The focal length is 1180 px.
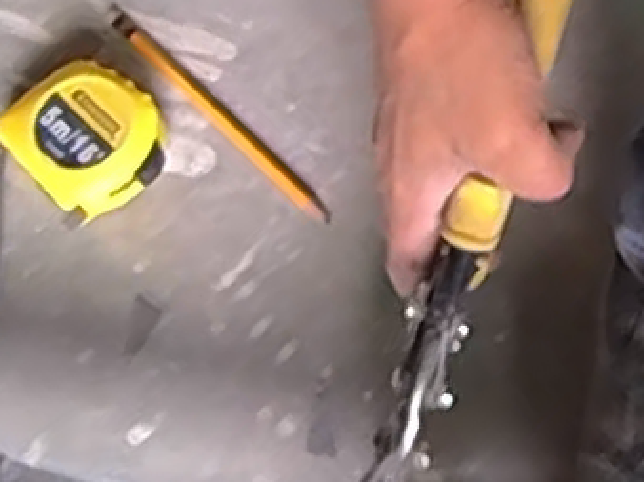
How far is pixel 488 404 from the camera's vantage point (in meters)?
0.55

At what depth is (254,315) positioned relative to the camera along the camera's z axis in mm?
567

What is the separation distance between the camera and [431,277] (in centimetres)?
48.5

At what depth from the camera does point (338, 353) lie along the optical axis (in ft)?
1.84

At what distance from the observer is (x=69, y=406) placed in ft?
1.82

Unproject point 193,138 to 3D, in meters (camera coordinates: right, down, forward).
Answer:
(-0.065, -0.052, 0.598)

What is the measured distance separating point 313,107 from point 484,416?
17.9 centimetres

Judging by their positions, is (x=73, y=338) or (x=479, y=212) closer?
(x=479, y=212)

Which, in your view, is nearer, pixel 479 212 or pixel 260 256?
pixel 479 212

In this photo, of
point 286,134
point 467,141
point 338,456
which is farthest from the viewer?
point 286,134

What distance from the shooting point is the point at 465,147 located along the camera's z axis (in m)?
0.41

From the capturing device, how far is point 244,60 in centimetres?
61.4

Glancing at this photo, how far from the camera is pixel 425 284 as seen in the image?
48.6 centimetres

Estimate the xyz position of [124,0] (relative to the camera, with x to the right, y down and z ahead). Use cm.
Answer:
(-10.6, -12.9, 62.8)

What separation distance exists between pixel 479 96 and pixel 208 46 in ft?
0.81

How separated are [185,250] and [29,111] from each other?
101 millimetres

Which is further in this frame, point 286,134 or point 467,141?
point 286,134

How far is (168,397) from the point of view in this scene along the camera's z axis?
55.4 cm

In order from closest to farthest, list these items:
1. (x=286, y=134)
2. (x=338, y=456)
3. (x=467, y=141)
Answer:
(x=467, y=141) < (x=338, y=456) < (x=286, y=134)

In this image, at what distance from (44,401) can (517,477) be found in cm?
22.0

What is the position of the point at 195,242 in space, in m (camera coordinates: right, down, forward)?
(-0.062, 0.001, 0.581)

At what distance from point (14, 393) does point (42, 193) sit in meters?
0.09

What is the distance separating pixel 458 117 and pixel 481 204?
4.3 cm
